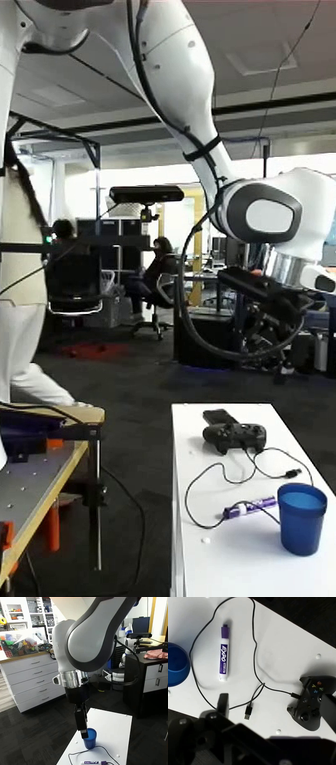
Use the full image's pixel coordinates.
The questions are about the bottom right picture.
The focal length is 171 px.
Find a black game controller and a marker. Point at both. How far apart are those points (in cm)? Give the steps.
Black game controller: pixel (308, 705), depth: about 42.3 cm
Marker: pixel (224, 652), depth: about 37.4 cm
Offset across the image: about 23.7 cm
Depth offset = 42.3 - 37.4 = 4.9 cm
Distance = sqrt(offset across the image^2 + depth offset^2) = sqrt(23.7^2 + 4.9^2) = 24.2 cm
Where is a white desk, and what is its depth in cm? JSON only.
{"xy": [284, 641], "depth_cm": 40.7}
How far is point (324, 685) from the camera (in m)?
0.414
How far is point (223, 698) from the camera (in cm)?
14.1
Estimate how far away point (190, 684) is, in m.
0.384
